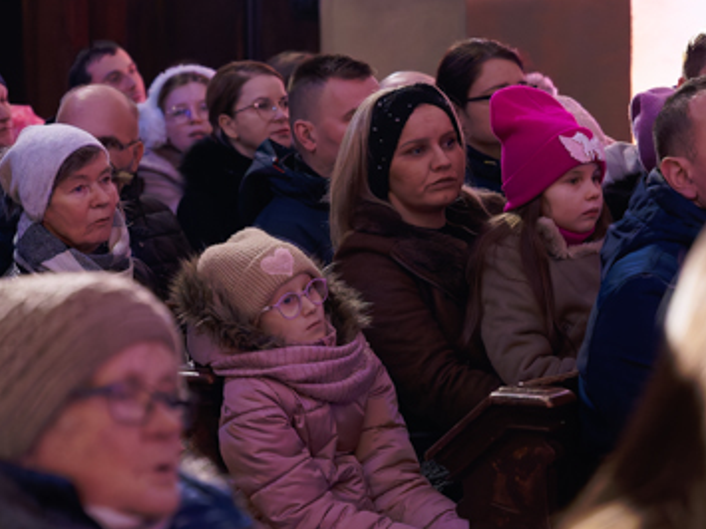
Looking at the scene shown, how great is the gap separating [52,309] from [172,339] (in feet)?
0.56

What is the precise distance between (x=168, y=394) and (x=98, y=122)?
12.4 feet

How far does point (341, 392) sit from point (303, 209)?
1.46m

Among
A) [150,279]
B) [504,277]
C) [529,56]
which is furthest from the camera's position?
[529,56]

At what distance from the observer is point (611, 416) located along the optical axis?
3620 millimetres

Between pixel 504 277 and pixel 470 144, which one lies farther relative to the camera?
pixel 470 144

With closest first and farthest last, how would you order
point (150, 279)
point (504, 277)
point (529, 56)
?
point (504, 277) → point (150, 279) → point (529, 56)

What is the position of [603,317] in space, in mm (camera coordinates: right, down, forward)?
(490, 103, 3634)

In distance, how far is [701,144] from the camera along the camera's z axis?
12.3 feet

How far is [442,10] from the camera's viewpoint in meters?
8.32

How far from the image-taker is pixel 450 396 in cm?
433

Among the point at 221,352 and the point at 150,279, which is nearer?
the point at 221,352

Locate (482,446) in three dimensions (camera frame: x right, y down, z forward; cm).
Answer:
(27, 38, 393)

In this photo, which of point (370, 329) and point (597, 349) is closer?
point (597, 349)

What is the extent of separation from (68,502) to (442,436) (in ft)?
6.84

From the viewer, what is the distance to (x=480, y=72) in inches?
215

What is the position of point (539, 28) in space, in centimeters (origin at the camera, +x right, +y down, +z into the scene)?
(80, -101, 800)

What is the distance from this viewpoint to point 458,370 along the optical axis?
4356 mm

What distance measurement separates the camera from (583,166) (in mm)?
4399

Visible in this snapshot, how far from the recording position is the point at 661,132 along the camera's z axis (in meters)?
3.83

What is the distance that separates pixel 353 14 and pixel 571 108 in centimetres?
395

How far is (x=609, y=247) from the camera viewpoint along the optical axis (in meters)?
3.82

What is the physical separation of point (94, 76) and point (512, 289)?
345 centimetres
